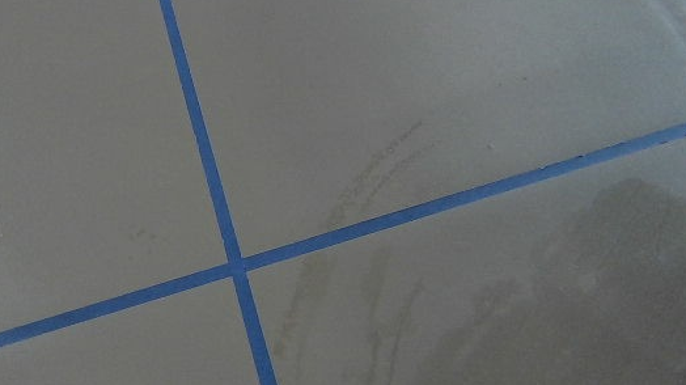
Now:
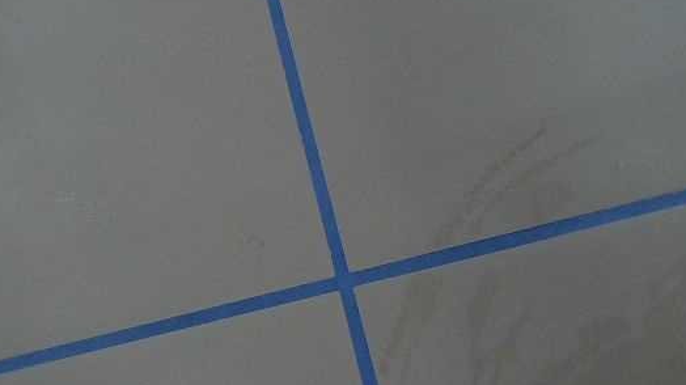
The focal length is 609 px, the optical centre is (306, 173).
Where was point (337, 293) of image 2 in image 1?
[229, 279]
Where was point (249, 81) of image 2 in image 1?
[147, 94]
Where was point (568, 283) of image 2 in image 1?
[457, 253]
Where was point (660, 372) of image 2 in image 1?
[556, 331]
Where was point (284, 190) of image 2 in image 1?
[178, 185]
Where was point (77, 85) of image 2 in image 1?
out of view
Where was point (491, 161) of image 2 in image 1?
[375, 150]
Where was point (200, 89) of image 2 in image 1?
[99, 102]
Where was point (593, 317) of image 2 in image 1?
[484, 283]
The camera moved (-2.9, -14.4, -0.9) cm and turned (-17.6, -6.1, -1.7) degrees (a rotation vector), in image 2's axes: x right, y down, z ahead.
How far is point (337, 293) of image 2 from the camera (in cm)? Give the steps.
In image 1: (229, 279)
Lens distortion: small
Corrected for the turn = (229, 279) rotated by (17.6, 6.1, 1.7) degrees = (295, 89)
Parallax in y = 89 - 293 = -204 px
Pixels from centre = 89 - 173 = -84 px
Depth = (focal length × move down - pixels from centre × move ahead) / parallax = (609 × (-14.4) - (-84) × (-0.9)) / (-204) = (-8769.6 - 75.6) / (-204) = -8845.2 / (-204) = 43.4 cm
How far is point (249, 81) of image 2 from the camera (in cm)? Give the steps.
In image 1: (147, 94)
Lens distortion: small
Corrected for the turn = (147, 94) rotated by (17.6, 6.1, 1.7) degrees = (209, -111)
Parallax in y = -111 - 81 = -192 px
Pixels from centre = -111 - 173 = -284 px
Depth = (focal length × move down - pixels from centre × move ahead) / parallax = (609 × (-14.4) - (-284) × (-0.9)) / (-192) = (-8769.6 - 255.6) / (-192) = -9025.2 / (-192) = 47.0 cm
